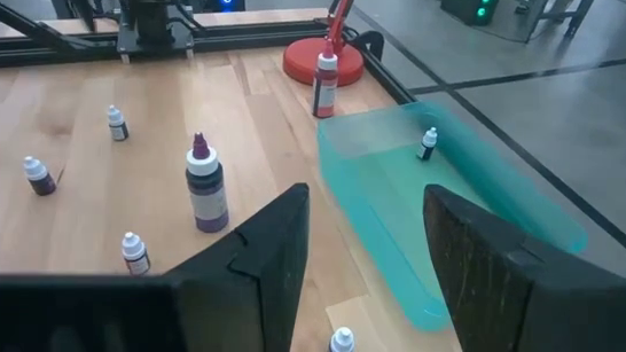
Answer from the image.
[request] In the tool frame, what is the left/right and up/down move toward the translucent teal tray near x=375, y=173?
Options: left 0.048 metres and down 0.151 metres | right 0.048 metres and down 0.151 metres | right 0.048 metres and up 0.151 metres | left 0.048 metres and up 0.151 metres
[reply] right 0.048 metres and down 0.151 metres
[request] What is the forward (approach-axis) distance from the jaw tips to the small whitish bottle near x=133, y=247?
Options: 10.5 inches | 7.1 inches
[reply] 7.1 inches
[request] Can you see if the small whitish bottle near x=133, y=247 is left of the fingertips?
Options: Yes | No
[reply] Yes
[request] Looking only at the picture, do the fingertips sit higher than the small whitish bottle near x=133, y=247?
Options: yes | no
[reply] yes
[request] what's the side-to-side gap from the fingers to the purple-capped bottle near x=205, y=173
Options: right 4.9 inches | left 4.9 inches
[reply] left 4.9 inches
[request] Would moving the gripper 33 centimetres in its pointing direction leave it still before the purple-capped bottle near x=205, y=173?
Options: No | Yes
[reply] No
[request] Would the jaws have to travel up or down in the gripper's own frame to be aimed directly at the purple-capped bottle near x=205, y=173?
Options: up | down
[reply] down
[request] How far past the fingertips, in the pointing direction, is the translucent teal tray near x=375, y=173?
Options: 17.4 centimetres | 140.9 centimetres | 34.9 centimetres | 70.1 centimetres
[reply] 34.9 centimetres
